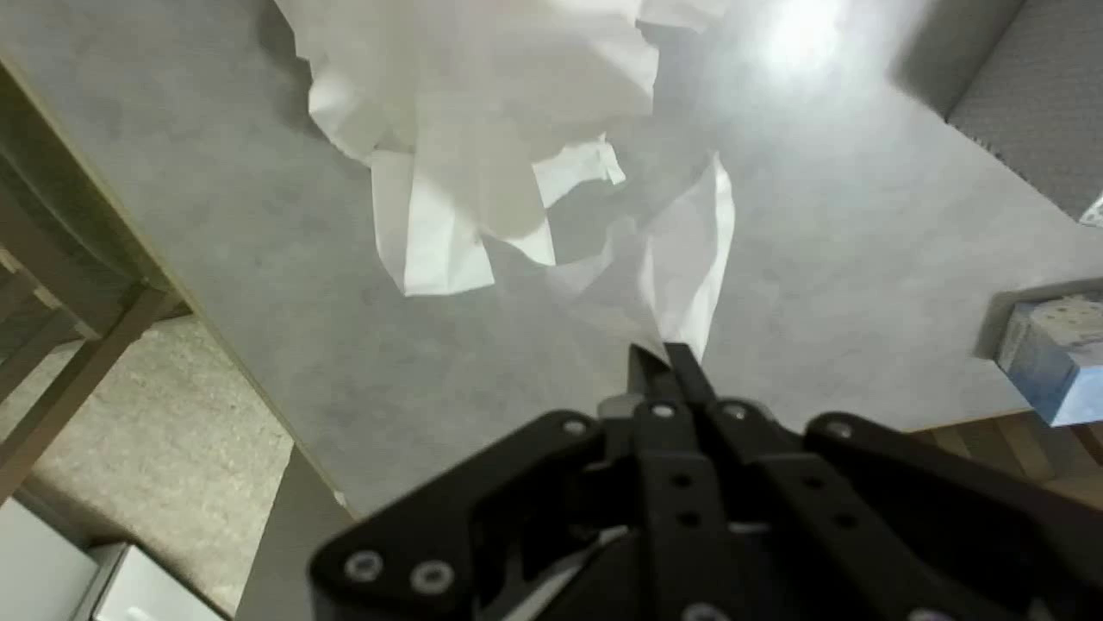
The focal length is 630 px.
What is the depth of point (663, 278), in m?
0.175
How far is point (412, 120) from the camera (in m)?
0.344
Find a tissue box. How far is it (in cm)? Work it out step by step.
Location: (1051, 350)
Opposite edges: (1050, 300), (1050, 423)
Apparent size = 423 - 300 = 123 px
True size ~ 10.2 cm
Depth = focal length * true size / apparent size = 630 * 10.2 / 123 = 52.2 cm
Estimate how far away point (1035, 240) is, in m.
0.498
